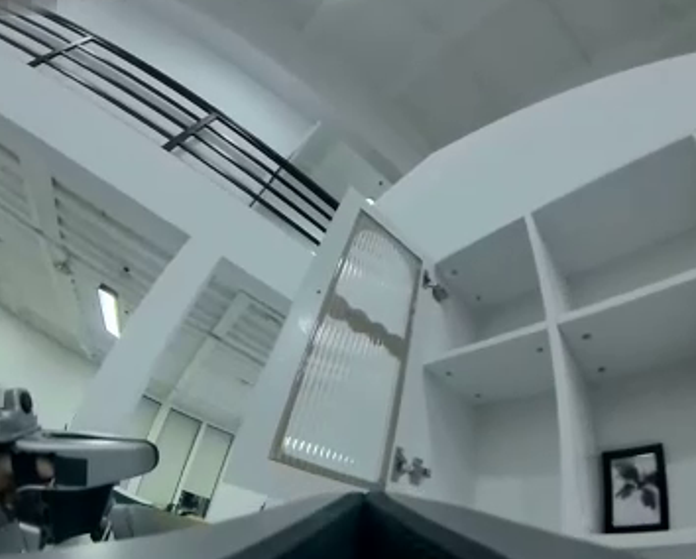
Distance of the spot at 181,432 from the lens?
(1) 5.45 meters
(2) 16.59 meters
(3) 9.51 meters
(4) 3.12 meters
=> 1
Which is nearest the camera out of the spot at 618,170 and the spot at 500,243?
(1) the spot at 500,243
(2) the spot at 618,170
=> 2
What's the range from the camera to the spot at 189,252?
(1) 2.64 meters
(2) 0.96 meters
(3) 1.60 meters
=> 3
